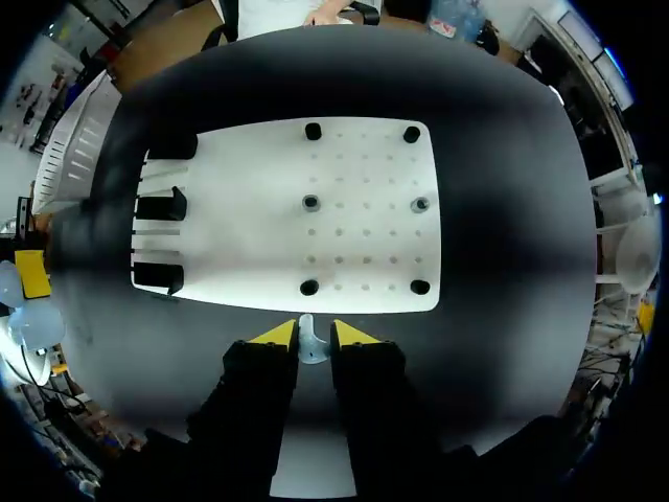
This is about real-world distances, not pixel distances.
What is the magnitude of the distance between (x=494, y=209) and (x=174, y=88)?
1.338 feet

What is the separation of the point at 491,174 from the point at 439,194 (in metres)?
0.072

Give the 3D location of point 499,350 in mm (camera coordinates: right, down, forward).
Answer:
(177, 107, 149)

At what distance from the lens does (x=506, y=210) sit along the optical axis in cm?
15.7

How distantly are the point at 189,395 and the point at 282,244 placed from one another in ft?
0.671

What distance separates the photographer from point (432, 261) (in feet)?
0.505

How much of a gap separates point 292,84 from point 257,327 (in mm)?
230

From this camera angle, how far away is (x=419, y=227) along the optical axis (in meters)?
0.156

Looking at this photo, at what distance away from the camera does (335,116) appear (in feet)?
0.565

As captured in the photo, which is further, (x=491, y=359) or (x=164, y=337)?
(x=164, y=337)

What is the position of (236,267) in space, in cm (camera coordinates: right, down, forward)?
(-6.7, 1.8, 16.4)

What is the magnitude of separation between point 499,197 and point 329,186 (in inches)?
6.41

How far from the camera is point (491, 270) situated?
6.10 inches

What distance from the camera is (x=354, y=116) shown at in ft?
0.561

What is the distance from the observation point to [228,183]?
0.554 ft

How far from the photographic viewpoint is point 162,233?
172mm

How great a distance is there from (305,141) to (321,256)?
0.093 m

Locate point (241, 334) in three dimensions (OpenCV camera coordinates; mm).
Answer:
(-68, 76, 167)

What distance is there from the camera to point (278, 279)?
0.530ft
